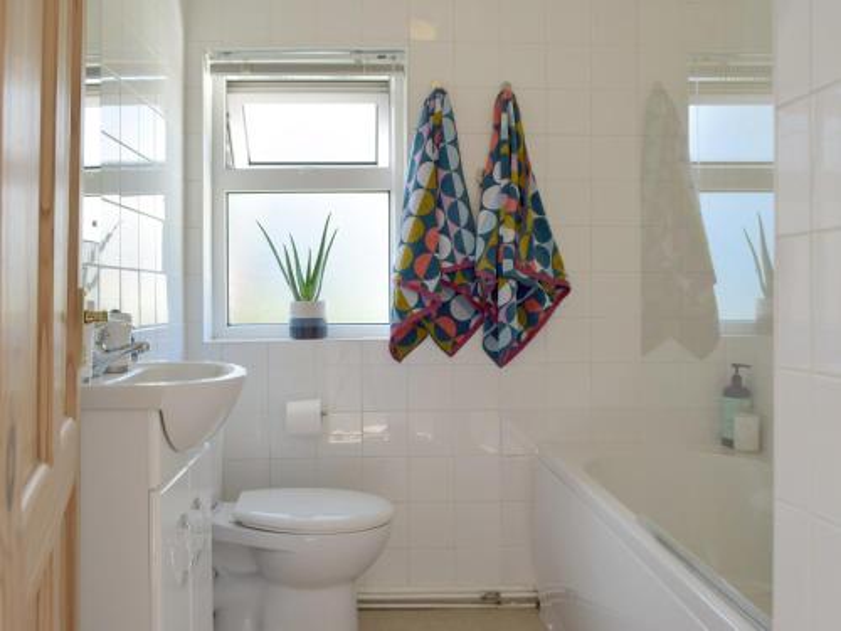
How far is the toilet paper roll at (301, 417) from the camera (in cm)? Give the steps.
Edge pixels: (285, 417), (322, 417)
True span ≈ 12.1 cm
Apparent span = 322 − 285 = 37 px
Focal length ≈ 690 px
Distance from the camera = focal length × true span / apparent span = 690 × 12.1 / 37 = 225.6 cm
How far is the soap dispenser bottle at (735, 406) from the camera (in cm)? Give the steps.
Edge pixels: (735, 362), (733, 447)
True span ≈ 19.4 cm
Apparent span = √((735 − 733)² + (447 − 362)²) = 85 px
Distance from the camera = focal length × true span / apparent span = 690 × 19.4 / 85 = 157.5 cm
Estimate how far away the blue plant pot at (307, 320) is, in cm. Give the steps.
Edge pixels: (307, 301), (307, 339)
True span ≈ 13.5 cm
Apparent span = 339 − 301 = 38 px
Distance from the camera = focal length × true span / apparent span = 690 × 13.5 / 38 = 245.1 cm
